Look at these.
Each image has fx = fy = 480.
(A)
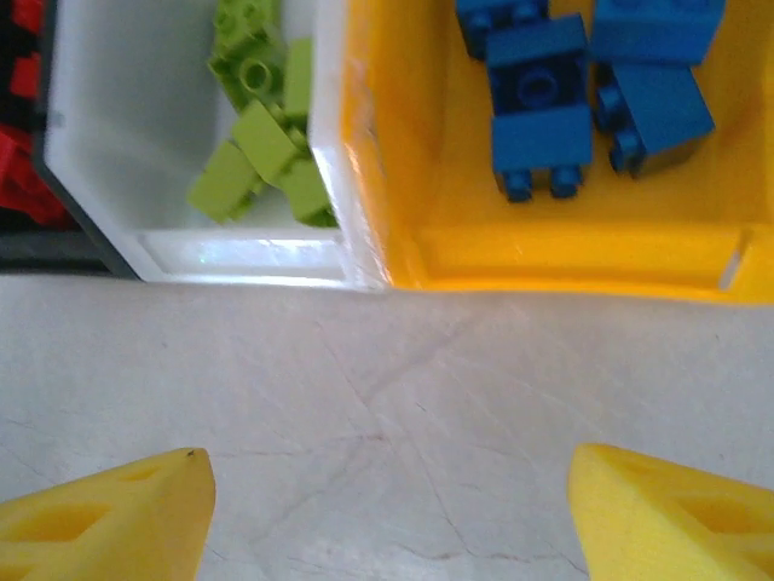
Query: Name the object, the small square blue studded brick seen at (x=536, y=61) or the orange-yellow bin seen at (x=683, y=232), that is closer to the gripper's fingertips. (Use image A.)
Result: the orange-yellow bin
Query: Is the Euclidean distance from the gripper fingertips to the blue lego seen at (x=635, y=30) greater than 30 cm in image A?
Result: no
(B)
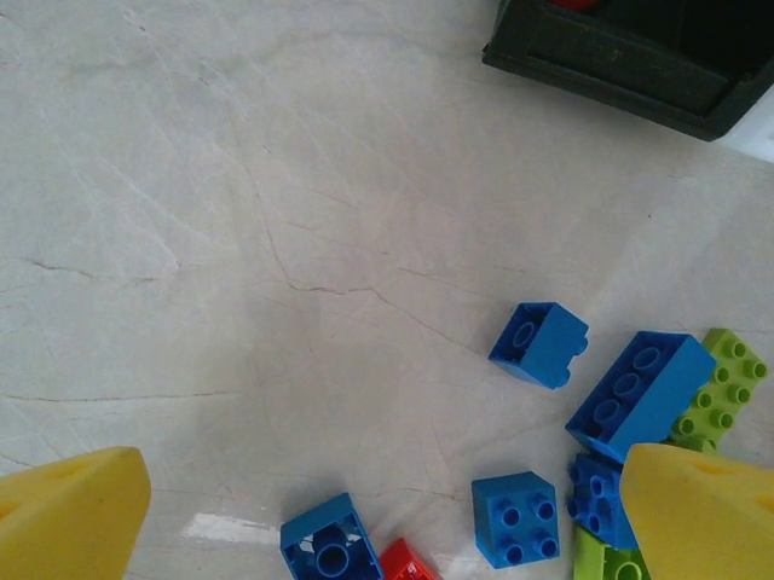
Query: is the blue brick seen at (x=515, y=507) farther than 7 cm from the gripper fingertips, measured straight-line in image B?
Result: yes
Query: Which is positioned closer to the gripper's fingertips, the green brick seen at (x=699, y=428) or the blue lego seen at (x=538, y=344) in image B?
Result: the blue lego
